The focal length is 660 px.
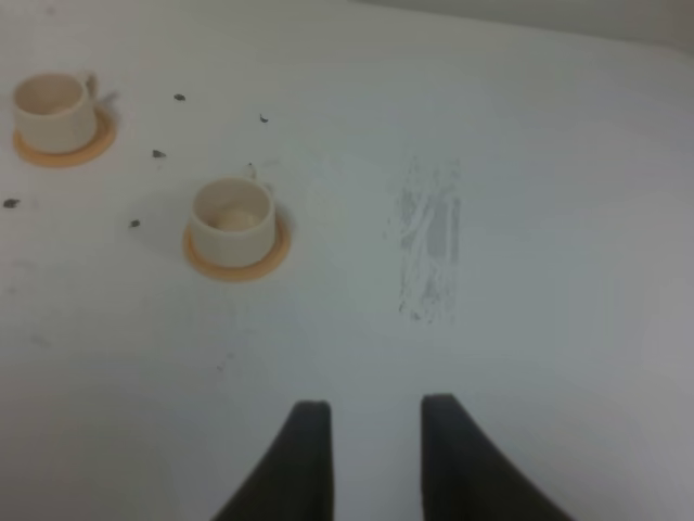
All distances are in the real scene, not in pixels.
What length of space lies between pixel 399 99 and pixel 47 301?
340 millimetres

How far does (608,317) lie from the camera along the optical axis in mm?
458

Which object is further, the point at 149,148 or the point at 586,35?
the point at 586,35

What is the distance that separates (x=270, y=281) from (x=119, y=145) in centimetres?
18.2

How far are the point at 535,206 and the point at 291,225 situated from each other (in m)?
0.193

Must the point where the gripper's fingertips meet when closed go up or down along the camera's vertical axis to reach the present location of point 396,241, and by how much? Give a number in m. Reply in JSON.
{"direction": "up", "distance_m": 0.045}

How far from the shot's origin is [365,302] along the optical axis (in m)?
0.448

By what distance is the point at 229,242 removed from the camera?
42.8 centimetres

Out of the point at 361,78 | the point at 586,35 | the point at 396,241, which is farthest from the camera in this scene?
the point at 586,35

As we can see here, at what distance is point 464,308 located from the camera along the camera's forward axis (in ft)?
1.480

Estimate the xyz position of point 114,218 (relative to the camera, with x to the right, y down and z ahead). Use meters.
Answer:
(-0.169, -0.031, 0.477)

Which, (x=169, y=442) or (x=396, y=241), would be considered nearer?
(x=169, y=442)

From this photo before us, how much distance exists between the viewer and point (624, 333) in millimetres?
449

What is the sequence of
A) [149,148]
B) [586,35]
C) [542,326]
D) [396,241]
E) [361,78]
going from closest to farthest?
[542,326]
[396,241]
[149,148]
[361,78]
[586,35]

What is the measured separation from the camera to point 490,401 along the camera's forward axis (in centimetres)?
40.7

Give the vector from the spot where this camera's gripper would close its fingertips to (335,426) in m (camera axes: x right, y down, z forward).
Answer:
(-0.010, 0.066, 0.266)

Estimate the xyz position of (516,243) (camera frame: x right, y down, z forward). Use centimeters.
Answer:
(12.5, -1.3, 49.5)

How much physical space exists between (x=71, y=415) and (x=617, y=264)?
1.253 ft

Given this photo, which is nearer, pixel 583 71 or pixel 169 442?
pixel 169 442

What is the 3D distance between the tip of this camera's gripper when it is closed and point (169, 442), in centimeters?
27.9

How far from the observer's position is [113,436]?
4.02 inches

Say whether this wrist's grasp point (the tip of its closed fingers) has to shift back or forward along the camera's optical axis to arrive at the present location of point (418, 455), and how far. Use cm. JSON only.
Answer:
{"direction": "forward", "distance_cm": 25.7}

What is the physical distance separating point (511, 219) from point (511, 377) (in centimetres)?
14.1

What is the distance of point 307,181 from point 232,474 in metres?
0.239

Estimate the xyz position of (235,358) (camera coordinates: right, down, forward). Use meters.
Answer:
(-0.071, 0.060, 0.411)

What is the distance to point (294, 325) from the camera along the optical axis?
431 mm

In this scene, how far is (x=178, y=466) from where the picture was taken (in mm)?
362
